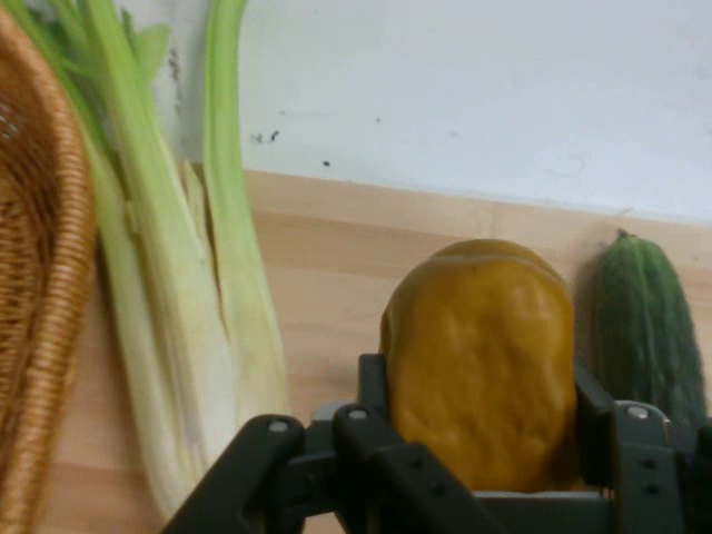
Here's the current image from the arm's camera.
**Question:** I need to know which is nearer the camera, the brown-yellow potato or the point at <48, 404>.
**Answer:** the brown-yellow potato

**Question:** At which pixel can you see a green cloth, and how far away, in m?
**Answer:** no green cloth visible

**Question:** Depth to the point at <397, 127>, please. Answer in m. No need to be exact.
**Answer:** 0.33 meters

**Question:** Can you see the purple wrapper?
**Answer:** no

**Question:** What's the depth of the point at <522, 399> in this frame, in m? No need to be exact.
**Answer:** 0.15 meters

